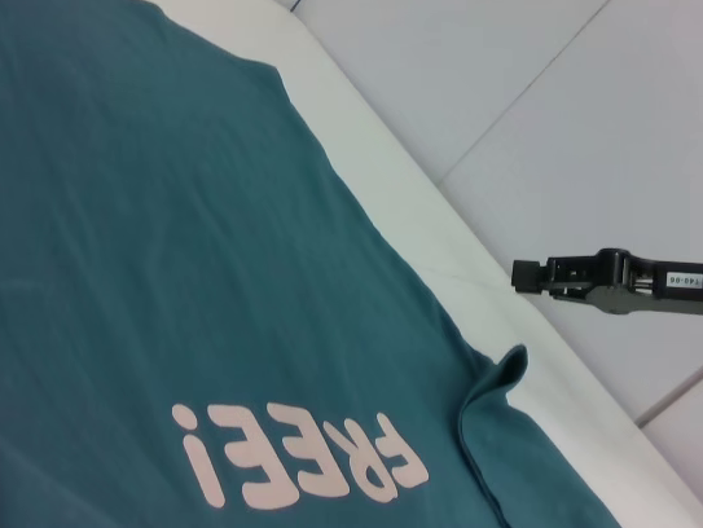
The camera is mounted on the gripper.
Need depth of pixel 91,363 from the camera.
a: 16.5 cm
b: 32.9 cm
c: 8.3 cm
d: 4.2 cm
b
How far does the camera sit from pixel 7,224?
a: 58.3 cm
b: 35.8 cm
b
What depth does the camera see pixel 317,185 at?
a: 49.1 cm
b: 69.4 cm
c: 98.0 cm
b
Tell me the distance from the viewpoint to pixel 535,250.
a: 58.6 cm
b: 95.3 cm
b
